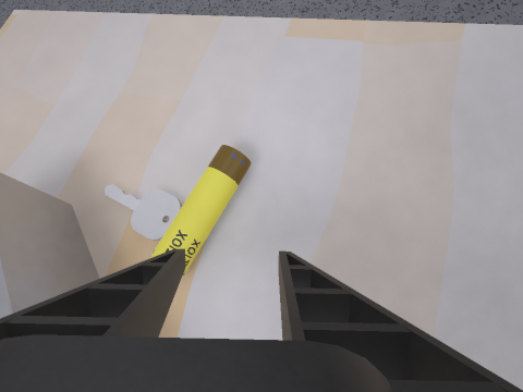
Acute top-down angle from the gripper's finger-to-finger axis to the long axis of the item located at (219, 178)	61 degrees
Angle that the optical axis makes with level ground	64 degrees
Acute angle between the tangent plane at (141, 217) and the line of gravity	90 degrees
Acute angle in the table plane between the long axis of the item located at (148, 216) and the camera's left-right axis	28 degrees
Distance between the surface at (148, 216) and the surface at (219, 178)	4.8 centimetres
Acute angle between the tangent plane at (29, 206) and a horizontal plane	90 degrees
